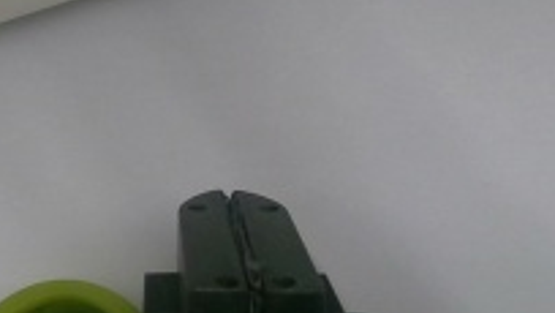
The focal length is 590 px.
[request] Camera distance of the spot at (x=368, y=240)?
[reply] Approximately 12.3cm.
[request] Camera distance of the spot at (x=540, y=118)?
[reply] Approximately 14.5cm.
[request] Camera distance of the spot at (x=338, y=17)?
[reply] Approximately 14.8cm.
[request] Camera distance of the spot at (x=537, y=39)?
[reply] Approximately 15.6cm.
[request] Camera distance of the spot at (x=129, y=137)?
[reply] Approximately 12.3cm.
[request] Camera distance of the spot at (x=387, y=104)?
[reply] Approximately 13.9cm.
